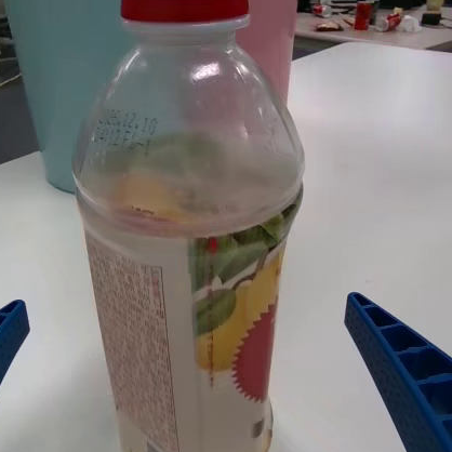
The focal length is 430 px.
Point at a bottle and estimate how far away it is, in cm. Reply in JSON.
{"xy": [189, 190], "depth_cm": 10.0}
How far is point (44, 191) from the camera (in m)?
0.41
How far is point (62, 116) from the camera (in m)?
0.36
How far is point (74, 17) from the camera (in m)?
0.32
